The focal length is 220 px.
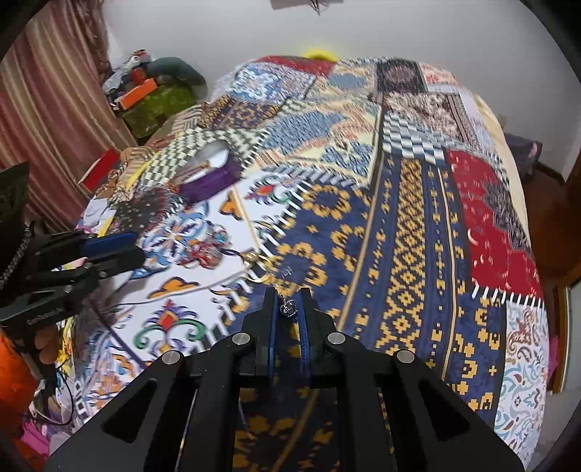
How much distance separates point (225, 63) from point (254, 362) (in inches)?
69.02

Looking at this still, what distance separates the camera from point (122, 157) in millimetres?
866

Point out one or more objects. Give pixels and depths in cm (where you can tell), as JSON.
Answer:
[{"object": "gold ring", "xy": [254, 259]}, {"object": "small dark pendant", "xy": [288, 309], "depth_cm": 12.5}]

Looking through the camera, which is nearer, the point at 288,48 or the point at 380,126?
the point at 380,126

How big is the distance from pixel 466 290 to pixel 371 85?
2.010 feet

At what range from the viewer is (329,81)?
0.520 metres

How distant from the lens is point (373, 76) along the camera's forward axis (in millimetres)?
501

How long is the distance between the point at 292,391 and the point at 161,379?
6.1 centimetres

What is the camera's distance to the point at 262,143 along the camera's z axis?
31.2 cm

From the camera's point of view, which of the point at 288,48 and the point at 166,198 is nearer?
the point at 166,198

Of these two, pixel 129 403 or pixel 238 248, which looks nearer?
pixel 129 403

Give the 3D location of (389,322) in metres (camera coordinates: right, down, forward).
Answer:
(0.063, 0.049, 0.116)

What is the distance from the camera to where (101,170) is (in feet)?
2.981

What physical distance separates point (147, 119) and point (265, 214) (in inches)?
66.24

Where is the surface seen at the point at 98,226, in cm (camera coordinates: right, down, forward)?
(-66.6, -4.9, 61.0)

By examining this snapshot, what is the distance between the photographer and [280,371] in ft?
0.324

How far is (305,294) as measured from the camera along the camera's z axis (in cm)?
11.5

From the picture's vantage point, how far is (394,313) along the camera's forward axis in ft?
0.388
